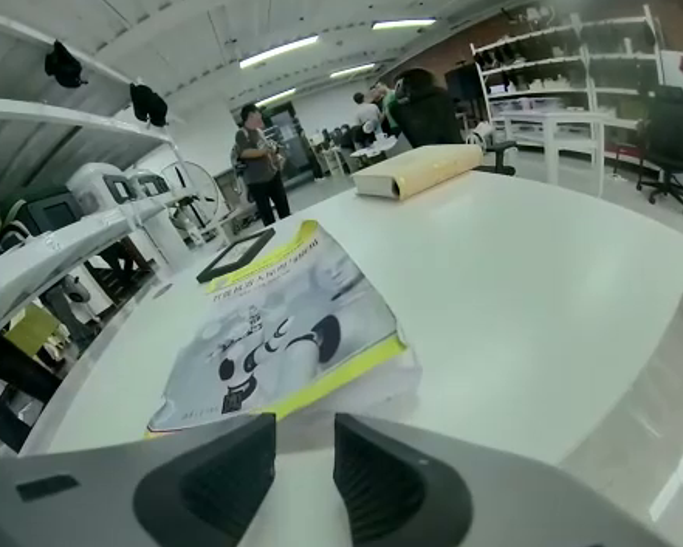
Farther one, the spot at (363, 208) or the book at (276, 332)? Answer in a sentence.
Measured from the camera, the farther of the spot at (363, 208) and the book at (276, 332) is the spot at (363, 208).
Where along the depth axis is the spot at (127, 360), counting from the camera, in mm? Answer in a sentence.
The distance between the lens and the spot at (127, 360) is 241 millimetres.
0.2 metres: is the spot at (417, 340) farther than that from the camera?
no
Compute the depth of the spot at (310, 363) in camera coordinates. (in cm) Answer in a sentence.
The spot at (310, 363) appears at a camera distance of 13.0 centimetres.
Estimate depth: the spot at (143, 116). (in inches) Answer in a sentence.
From where the picture was taken, the spot at (143, 116) is about 39.1 inches away.
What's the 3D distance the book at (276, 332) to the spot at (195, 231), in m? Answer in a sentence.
The book at (276, 332) and the spot at (195, 231) sit about 1.466 metres from each other.
